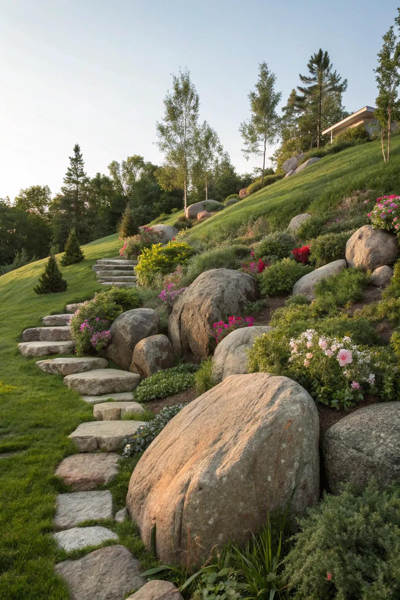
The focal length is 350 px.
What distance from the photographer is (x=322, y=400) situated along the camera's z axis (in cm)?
347

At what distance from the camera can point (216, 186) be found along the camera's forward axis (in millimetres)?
42219

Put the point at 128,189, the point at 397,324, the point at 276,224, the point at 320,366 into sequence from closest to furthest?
the point at 320,366 < the point at 397,324 < the point at 276,224 < the point at 128,189

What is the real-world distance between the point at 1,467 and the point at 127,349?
408cm

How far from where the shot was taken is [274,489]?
2.59 m

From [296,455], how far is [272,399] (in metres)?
0.50

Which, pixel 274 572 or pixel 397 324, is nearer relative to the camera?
pixel 274 572

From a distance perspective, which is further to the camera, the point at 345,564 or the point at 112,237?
the point at 112,237

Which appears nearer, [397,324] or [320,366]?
[320,366]

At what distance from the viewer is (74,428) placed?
17.1 ft

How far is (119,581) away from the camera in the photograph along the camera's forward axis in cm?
256

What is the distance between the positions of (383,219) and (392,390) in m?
4.62

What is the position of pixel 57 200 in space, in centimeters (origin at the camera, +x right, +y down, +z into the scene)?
(-1644, -1148, 4069)

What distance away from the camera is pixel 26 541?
295cm

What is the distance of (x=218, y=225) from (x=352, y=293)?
11128 mm

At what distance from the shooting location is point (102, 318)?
28.7 feet

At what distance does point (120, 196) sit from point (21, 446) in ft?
158

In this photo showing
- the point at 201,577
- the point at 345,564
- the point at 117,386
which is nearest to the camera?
the point at 345,564

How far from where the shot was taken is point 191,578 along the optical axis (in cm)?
233

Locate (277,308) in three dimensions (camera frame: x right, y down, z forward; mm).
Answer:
(1568, 170, 7125)

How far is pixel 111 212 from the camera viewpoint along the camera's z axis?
46500mm

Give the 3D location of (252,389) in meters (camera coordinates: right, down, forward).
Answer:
(0.51, 0.86, 3.41)

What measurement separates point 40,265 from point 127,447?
17.2 meters
